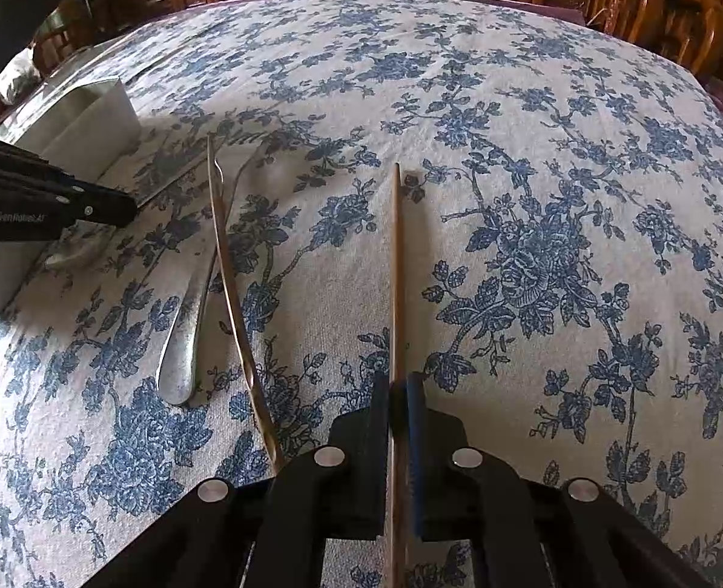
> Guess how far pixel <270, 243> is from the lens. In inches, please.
6.8
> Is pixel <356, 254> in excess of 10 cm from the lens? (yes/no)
yes
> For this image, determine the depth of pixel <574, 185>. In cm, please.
17.7
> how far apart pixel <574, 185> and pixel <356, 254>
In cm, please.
12.8
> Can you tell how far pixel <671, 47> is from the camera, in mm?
431
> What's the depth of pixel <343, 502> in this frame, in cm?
7.1
